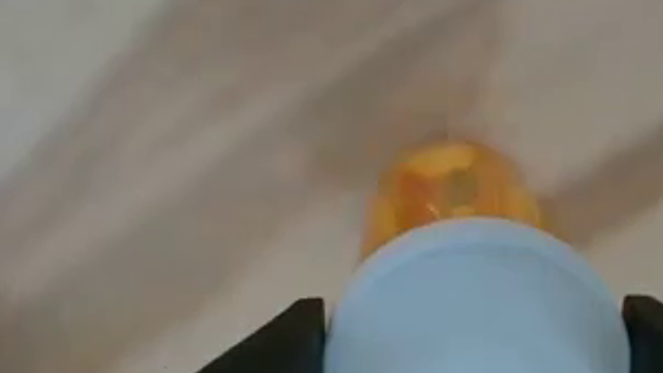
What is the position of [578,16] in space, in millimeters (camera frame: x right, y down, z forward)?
(54, -37, 149)

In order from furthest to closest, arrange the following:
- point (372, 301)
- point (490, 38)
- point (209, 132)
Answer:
point (209, 132) → point (490, 38) → point (372, 301)

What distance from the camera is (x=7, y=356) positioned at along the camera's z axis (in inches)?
8.35

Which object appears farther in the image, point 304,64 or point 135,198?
point 135,198

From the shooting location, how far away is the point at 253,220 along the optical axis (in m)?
0.182

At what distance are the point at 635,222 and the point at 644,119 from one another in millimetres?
24

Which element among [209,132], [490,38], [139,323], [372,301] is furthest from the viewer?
[139,323]

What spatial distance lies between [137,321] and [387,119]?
0.090 metres

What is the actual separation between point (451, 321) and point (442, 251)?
0.011 m

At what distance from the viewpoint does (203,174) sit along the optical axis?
181mm

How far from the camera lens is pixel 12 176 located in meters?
0.194

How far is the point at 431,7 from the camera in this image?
0.157 meters

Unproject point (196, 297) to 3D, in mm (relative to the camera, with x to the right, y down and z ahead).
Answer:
(-35, 29, 192)

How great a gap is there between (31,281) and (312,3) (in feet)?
0.359

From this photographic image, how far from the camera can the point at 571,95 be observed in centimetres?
15.4

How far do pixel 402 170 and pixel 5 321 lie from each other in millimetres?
124

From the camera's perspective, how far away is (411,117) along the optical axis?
16.5 centimetres

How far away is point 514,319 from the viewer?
0.100 m

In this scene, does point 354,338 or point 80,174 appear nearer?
point 354,338

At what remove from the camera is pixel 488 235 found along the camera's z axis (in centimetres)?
9.8

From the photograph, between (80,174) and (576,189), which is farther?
(80,174)

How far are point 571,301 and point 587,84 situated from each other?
71 millimetres

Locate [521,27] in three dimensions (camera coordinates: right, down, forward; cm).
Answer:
(4.2, -3.5, 15.3)
